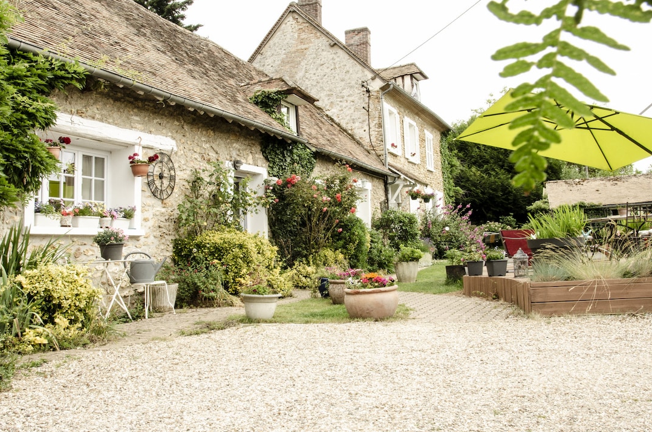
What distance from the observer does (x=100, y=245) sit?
6691mm

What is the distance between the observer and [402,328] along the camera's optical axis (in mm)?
5912

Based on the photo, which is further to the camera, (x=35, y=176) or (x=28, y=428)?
(x=35, y=176)

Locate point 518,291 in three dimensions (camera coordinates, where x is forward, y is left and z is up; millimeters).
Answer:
(6963, -2419, -956)

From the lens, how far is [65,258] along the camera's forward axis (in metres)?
6.40

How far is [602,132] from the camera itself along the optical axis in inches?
196

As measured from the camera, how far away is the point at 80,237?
6792 mm

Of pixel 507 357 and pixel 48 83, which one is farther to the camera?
pixel 48 83

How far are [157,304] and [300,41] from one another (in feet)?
35.2

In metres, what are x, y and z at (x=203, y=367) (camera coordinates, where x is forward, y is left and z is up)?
(4.41, 0.98, -1.21)

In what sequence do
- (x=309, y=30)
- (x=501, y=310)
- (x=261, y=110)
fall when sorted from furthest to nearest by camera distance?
(x=309, y=30), (x=261, y=110), (x=501, y=310)

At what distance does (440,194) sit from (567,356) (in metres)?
15.1

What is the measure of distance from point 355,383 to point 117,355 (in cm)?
224

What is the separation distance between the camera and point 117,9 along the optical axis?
9961mm

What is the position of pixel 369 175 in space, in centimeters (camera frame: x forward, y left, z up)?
(1471, -117, 109)

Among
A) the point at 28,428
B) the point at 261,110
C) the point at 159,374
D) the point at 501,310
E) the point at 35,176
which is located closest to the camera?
the point at 28,428

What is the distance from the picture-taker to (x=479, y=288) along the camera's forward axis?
869cm

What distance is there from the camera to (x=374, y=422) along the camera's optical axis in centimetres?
307

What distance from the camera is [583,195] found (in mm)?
23648

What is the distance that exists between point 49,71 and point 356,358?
183 inches

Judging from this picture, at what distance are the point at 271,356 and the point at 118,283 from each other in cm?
278

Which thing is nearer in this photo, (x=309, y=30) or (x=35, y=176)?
(x=35, y=176)

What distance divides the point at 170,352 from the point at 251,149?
561cm
